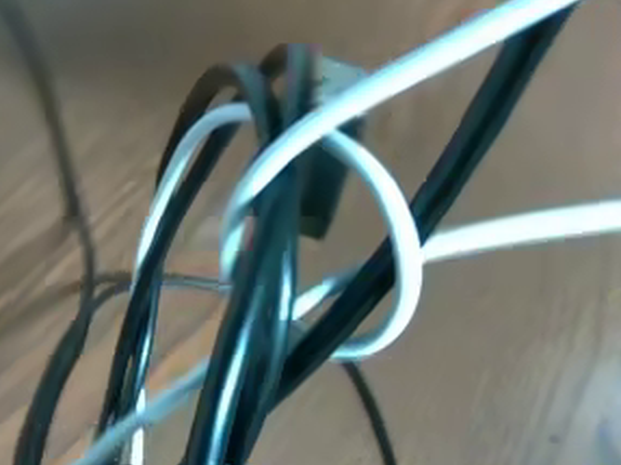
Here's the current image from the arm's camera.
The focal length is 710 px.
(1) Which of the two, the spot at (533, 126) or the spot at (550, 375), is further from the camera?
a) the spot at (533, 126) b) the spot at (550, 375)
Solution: a
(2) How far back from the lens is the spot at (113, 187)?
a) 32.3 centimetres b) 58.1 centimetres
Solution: a
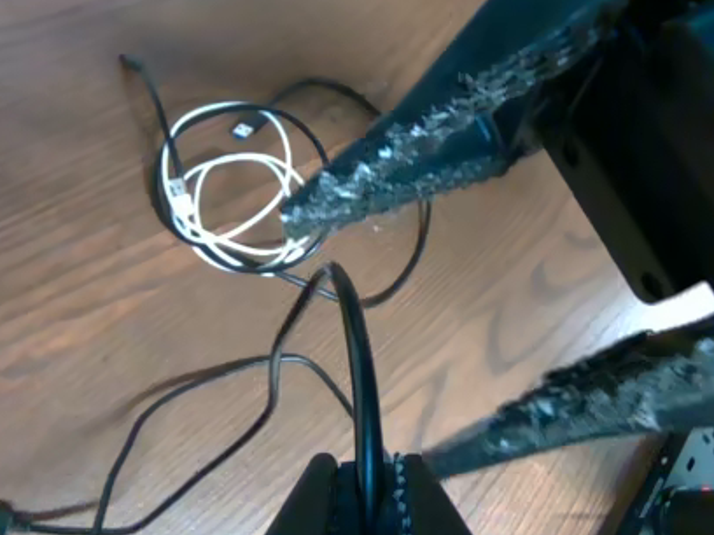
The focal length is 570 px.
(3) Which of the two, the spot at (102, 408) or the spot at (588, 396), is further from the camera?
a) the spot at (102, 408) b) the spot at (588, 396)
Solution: a
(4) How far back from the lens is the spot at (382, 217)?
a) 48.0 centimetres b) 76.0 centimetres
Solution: a
